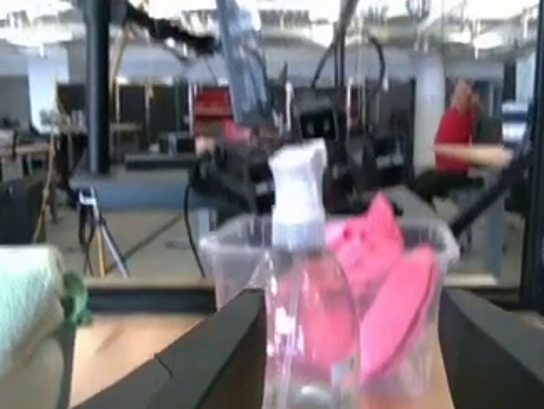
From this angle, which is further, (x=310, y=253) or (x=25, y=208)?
(x=25, y=208)

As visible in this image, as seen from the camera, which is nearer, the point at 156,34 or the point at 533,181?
the point at 533,181

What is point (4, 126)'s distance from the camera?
546.6 cm

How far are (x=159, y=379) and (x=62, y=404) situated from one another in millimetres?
293

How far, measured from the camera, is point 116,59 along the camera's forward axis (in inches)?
48.65

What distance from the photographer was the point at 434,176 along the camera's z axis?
4.073 m

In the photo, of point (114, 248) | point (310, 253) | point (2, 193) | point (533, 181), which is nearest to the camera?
point (310, 253)

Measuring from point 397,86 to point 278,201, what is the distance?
509.2cm

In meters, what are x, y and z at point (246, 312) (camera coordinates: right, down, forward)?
(-0.004, 0.018, 0.092)

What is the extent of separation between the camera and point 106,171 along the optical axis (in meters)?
1.213

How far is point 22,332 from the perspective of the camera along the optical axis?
0.283 meters

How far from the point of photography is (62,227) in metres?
5.364

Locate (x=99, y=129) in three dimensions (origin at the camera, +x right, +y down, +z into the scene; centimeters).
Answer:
(-36.7, -15.9, 119.1)

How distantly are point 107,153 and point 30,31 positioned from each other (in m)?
5.097

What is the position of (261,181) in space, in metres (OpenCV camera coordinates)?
(-0.010, -0.024, 0.593)

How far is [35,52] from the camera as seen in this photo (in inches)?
223.07

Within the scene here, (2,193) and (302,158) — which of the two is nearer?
(302,158)

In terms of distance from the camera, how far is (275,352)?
318 millimetres

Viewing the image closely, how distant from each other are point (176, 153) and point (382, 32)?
4.319 metres

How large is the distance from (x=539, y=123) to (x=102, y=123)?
2.866ft

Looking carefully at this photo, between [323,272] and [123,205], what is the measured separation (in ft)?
2.979

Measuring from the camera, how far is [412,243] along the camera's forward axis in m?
0.644

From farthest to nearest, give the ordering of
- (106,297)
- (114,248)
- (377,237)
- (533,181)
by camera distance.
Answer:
(114,248)
(106,297)
(533,181)
(377,237)
